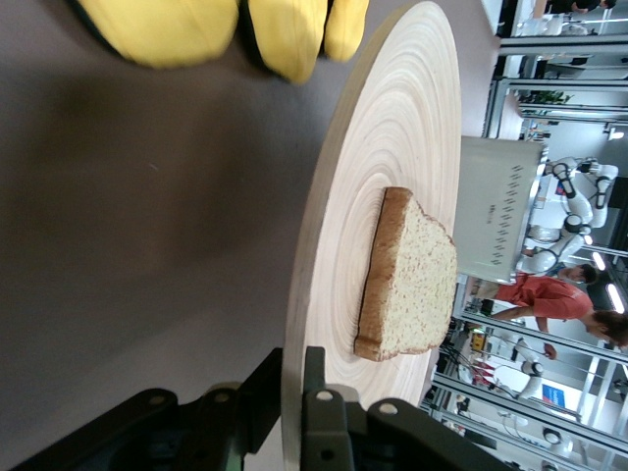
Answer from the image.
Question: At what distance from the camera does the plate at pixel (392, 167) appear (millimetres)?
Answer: Around 236 mm.

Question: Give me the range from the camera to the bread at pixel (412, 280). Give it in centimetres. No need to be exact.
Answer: I'd estimate 25 cm.

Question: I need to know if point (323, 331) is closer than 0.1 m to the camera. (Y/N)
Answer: N.

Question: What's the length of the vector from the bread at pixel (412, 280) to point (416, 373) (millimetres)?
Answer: Roughly 115 mm in a straight line.

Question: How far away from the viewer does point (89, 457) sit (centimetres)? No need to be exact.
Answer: Roughly 9 cm.

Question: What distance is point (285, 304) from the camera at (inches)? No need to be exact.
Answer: It's about 12 in away.

